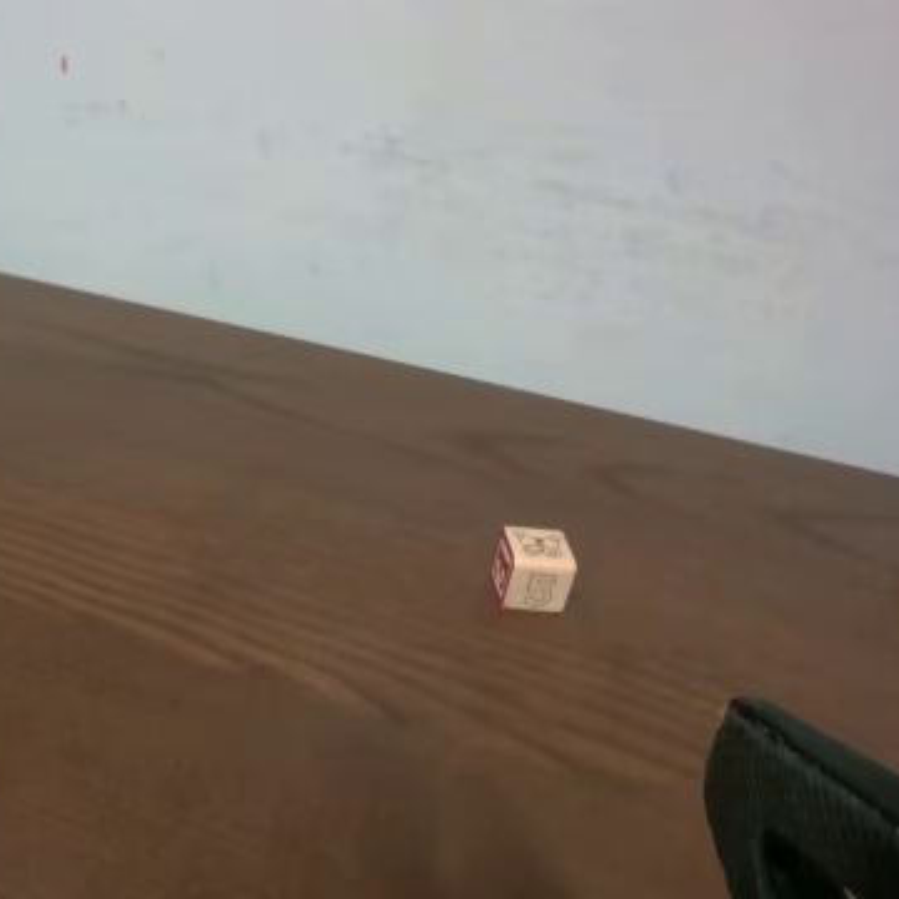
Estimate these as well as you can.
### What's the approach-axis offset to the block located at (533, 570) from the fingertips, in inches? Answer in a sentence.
The forward distance from the fingertips along the tool axis to the block located at (533, 570) is 9.6 inches.

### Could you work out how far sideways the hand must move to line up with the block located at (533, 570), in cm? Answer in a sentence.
The lateral move that lines the hand up with the block located at (533, 570) is 9.5 centimetres to the right.

